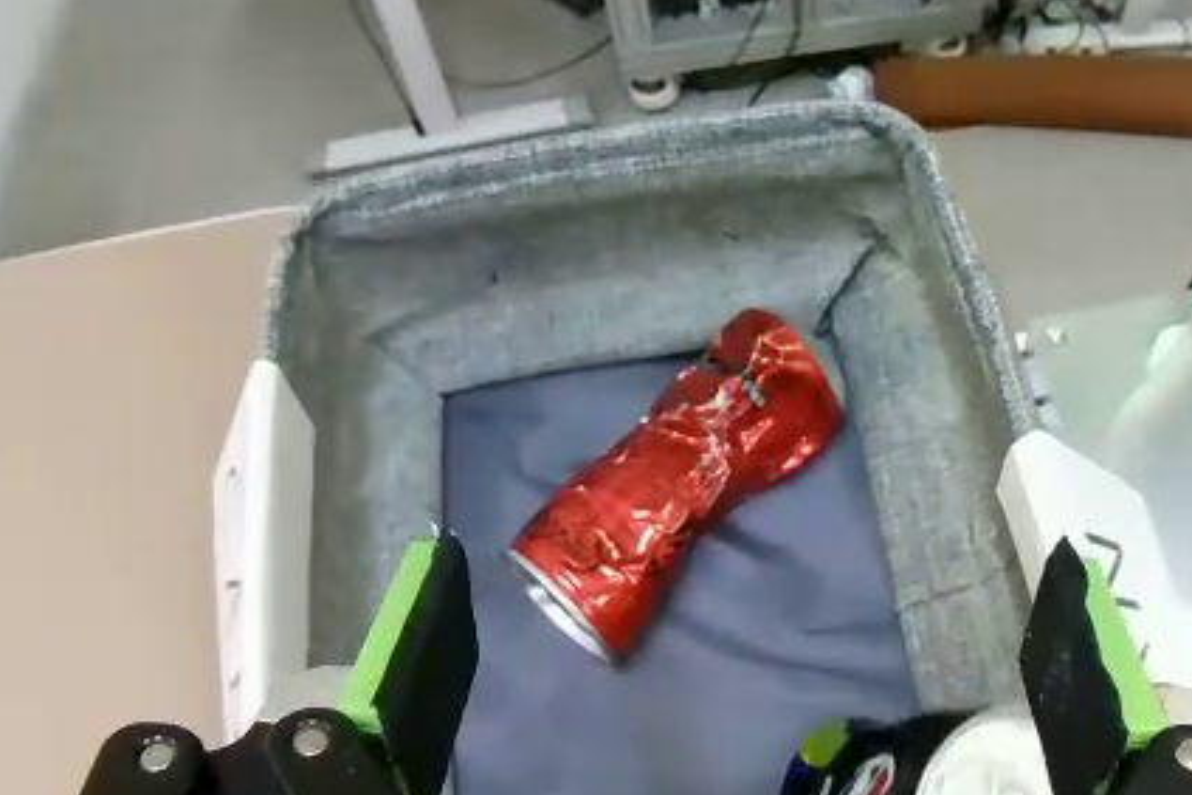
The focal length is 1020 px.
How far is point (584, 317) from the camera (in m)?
0.399
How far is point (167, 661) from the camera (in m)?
0.360
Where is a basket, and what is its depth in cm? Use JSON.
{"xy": [590, 212], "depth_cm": 36.6}
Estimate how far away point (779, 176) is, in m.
0.359
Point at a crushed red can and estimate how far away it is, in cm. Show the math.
Position in the image: (677, 483)
Endpoints: (552, 614), (811, 347)
Apparent size = sqrt((811 - 552)**2 + (614 - 347)**2) = 372 px
Real size ~ 13.8 cm
Depth = focal length * real size / apparent size = 1020 * 13.8 / 372 = 37.8 cm
